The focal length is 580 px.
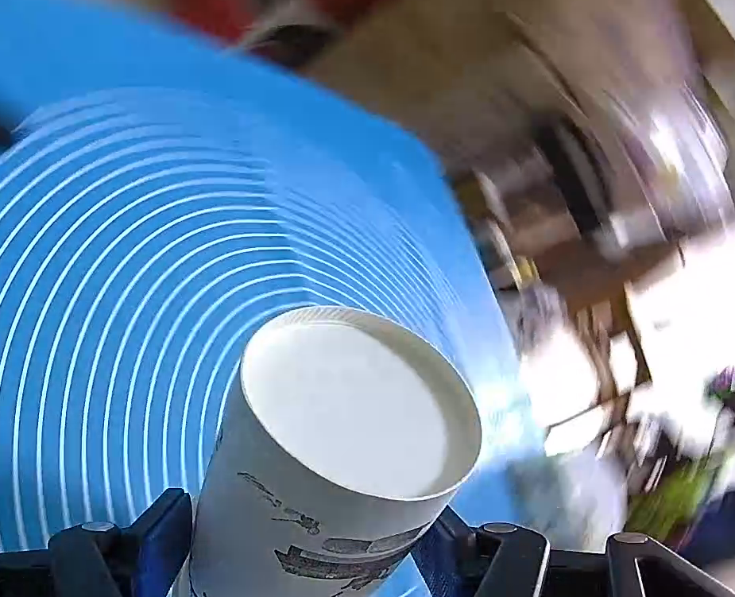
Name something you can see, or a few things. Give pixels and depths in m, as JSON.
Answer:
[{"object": "white paper cup", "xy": [319, 493], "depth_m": 0.092}]

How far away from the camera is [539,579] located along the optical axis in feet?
0.254

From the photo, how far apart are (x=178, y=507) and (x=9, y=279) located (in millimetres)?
142

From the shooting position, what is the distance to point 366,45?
93.9 centimetres

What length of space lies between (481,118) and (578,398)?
1470mm

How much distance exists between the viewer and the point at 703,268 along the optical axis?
2711 mm

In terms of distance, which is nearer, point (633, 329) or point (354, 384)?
point (354, 384)

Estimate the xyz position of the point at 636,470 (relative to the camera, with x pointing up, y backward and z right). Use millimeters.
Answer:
(-439, -1449, 738)

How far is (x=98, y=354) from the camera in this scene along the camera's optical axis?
222 mm

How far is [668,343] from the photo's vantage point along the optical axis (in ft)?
9.209

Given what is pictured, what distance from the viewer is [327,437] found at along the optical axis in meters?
0.097

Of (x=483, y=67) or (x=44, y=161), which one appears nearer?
(x=44, y=161)

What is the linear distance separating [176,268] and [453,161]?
788 millimetres

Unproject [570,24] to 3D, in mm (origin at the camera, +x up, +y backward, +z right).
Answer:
(391, -746, 293)

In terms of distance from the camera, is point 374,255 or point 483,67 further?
point 483,67

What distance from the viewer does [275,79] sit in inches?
17.69

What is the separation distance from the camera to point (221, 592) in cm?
11.2

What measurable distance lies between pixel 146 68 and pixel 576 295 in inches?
73.10
